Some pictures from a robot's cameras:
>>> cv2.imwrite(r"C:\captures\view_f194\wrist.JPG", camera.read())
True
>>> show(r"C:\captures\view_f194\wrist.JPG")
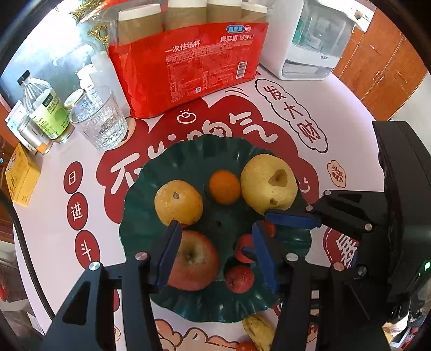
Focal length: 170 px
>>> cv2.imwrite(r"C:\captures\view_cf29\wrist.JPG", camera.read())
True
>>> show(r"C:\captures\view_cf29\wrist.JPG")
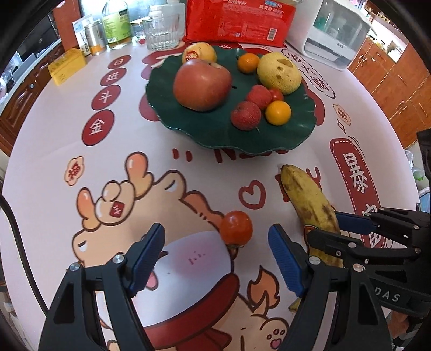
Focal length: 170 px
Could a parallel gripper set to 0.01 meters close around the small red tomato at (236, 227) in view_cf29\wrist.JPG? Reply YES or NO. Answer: NO
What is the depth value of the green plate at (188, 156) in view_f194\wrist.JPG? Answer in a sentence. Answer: In camera coordinates, the green plate at (188, 156) in view_f194\wrist.JPG has a depth of 0.22 meters.
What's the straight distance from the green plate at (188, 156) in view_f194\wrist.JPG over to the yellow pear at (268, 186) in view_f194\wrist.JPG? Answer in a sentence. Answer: From the green plate at (188, 156) in view_f194\wrist.JPG to the yellow pear at (268, 186) in view_f194\wrist.JPG it is 0.11 meters.
